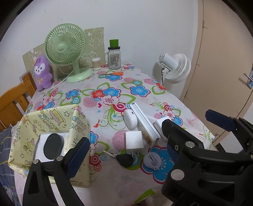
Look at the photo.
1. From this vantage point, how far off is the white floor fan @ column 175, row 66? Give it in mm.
653
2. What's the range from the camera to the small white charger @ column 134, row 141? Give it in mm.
207
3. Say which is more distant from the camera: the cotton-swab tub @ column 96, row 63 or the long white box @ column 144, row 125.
cotton-swab tub
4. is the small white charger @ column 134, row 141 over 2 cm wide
yes
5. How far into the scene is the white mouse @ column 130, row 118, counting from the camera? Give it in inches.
9.1
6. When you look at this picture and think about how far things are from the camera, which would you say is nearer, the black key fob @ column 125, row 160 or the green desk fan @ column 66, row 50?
black key fob
